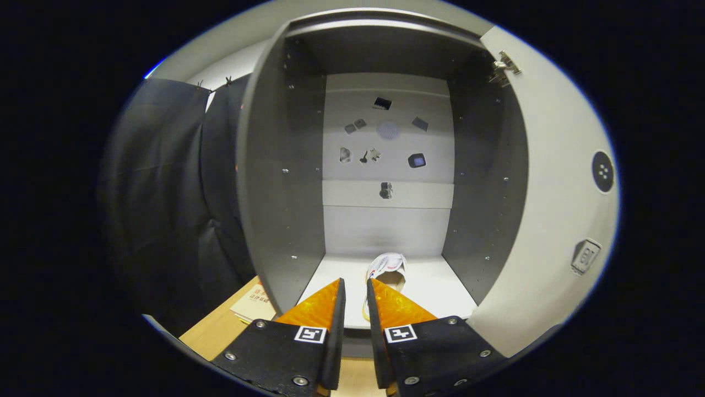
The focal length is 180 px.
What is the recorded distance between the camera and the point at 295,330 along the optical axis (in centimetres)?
6.6

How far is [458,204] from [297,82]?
1.528ft

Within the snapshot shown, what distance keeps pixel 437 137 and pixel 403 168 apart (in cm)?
13.8

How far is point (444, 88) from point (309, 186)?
0.499 m

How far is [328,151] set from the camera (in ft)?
1.456

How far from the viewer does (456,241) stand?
15.43 inches

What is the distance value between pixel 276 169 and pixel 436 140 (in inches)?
15.55

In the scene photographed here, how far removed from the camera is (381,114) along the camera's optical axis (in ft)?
1.366

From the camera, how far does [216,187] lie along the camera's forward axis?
71.8 cm

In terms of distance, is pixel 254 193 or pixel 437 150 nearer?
pixel 254 193

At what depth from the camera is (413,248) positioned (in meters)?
0.473

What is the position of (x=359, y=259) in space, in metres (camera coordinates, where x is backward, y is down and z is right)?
(-0.463, 0.164, 0.008)

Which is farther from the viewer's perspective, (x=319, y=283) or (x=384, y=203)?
(x=384, y=203)

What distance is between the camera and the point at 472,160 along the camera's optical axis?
0.327 m

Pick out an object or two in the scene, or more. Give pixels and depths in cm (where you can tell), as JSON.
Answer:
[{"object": "black cloth wall", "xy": [165, 193]}, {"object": "dark round knob", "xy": [603, 171]}, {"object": "hinge", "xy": [504, 66]}, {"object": "white shoe", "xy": [388, 264]}, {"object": "paper booklet", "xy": [253, 306], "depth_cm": 41.7}, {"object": "shoe cabinet", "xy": [281, 182], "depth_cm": 24.6}]

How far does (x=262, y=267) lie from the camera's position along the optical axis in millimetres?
194

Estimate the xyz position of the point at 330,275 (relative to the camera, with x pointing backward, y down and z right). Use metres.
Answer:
(-0.381, 0.183, -0.060)

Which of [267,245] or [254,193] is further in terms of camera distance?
[267,245]
